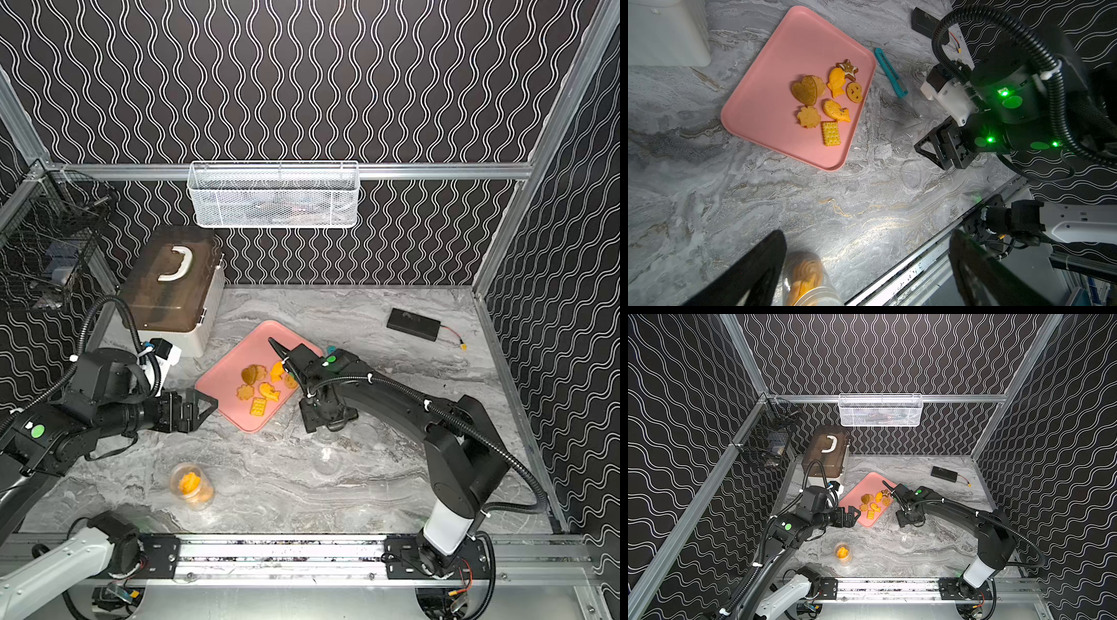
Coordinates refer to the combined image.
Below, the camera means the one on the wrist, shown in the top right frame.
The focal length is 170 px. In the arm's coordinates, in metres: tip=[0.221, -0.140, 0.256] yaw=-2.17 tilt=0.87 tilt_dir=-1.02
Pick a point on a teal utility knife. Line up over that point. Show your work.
Teal utility knife: at (889, 72)
Going straight down, the gripper lands at: (808, 214)
Offset right in the image ≈ 0.171 m
Offset up in the image ≈ 0.330 m
Image right, in the arm's axes = (cos(yaw), sin(yaw)) = (cos(-2.17), sin(-2.17)) = (-0.564, -0.826)
Image up, in the arm's axes = (-sin(yaw), cos(yaw)) = (0.826, -0.564)
Move = offset right × image right + offset up × image up = 0.171 × (-0.564, -0.826) + 0.330 × (0.826, -0.564) = (0.176, -0.327) m
New position = tip + move = (0.221, -0.140) + (0.176, -0.327) = (0.397, -0.467) m
Length of the move = √(0.176² + (-0.327)²) = 0.371 m
Lined up before the move (within 0.02 m)? 0.371 ≥ 0.02, so no
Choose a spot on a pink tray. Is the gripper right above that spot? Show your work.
Pink tray: at (787, 66)
Going straight down, the gripper lands at: (808, 214)
Offset right in the image ≈ -0.070 m
Offset up in the image ≈ 0.269 m
Image right, in the arm's axes = (cos(yaw), sin(yaw)) = (cos(-2.17), sin(-2.17)) = (-0.564, -0.826)
Image up, in the arm's axes = (-sin(yaw), cos(yaw)) = (0.826, -0.564)
Move = offset right × image right + offset up × image up = -0.070 × (-0.564, -0.826) + 0.269 × (0.826, -0.564) = (0.262, -0.094) m
New position = tip + move = (0.221, -0.140) + (0.262, -0.094) = (0.483, -0.234) m
Length of the move = √(0.262² + (-0.094)²) = 0.278 m
Lined up (within 0.02 m)? 0.278 ≥ 0.02, so no
